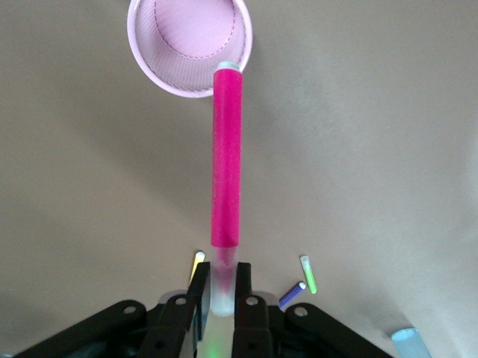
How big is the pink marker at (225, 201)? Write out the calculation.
Actual span ~ 13.2 cm
Opposite edges: (223, 315), (228, 62)
Apparent span = sqrt((228 - 223)**2 + (315 - 62)**2) = 253 px
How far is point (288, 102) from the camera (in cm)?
35.0
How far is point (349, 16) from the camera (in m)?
0.295
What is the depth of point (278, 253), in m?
0.543
